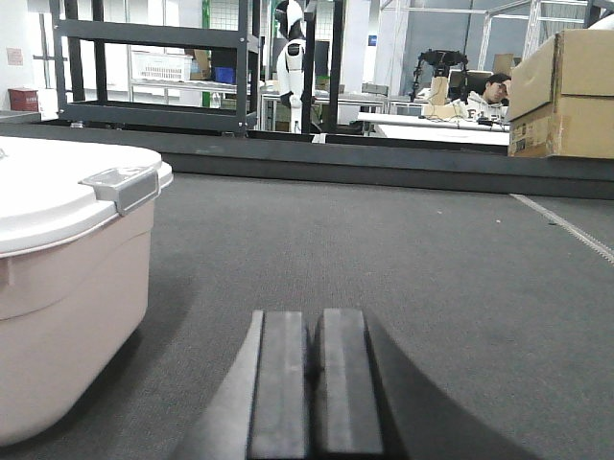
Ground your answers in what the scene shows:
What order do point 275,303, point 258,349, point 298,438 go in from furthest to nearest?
point 275,303, point 258,349, point 298,438

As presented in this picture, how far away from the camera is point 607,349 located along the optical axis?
1.419 feet

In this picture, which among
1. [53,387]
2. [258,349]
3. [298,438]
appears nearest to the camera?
[298,438]

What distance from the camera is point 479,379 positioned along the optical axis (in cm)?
38.1

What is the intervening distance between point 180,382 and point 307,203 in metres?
0.552

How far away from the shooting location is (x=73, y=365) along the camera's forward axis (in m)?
0.297

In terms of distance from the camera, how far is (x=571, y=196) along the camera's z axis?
1.030 metres

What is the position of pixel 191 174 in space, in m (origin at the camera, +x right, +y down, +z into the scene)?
(-0.266, -0.091, 1.094)

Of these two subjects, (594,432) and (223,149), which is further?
(223,149)

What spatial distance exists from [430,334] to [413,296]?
0.082 metres

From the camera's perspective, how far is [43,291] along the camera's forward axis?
25.7 centimetres

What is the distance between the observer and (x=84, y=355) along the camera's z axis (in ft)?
1.009

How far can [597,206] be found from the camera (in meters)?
0.954

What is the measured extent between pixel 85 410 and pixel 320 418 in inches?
11.87

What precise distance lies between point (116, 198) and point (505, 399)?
1.018 ft

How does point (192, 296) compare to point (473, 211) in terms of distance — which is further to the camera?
point (473, 211)

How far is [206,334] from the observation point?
42.2cm

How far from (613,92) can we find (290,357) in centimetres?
112.1

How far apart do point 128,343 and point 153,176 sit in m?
0.151

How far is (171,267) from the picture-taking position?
0.564 meters

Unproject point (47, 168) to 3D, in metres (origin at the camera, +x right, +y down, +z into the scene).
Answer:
(-0.186, -0.033, 0.343)

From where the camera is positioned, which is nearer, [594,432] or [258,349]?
[258,349]

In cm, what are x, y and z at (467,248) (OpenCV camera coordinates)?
(23.0, 4.9, 68.1)
